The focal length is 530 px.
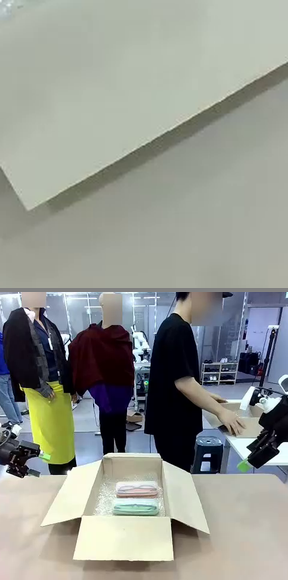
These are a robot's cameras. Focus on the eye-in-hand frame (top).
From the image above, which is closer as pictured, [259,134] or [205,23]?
[205,23]

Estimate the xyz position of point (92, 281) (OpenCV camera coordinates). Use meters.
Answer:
(-0.041, 0.108, 0.404)

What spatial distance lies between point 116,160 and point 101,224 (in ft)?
0.176

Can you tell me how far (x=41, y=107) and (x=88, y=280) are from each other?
5.64 inches

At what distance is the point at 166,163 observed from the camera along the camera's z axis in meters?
0.433

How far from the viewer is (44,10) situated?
345 mm

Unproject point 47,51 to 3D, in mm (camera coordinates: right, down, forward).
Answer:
(-65, -63, 350)

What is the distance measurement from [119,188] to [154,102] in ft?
0.260

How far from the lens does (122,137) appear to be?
1.265ft

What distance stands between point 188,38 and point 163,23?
0.076 feet

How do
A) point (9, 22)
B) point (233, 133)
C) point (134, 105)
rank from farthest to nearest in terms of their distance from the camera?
point (233, 133) > point (134, 105) > point (9, 22)

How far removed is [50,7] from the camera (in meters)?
0.346

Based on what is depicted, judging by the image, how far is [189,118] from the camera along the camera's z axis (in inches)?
15.88

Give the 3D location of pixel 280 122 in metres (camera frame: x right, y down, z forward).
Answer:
(0.120, -0.019, 0.457)

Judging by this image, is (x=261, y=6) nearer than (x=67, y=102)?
No

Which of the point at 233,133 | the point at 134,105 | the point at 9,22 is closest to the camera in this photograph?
the point at 9,22

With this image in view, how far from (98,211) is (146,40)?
0.140 meters

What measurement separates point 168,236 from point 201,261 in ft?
0.114

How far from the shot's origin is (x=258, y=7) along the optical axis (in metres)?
0.406

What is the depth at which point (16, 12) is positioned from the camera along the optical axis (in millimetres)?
339

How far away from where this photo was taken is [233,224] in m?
0.431

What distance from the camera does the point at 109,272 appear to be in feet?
1.337

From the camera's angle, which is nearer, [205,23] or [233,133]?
[205,23]
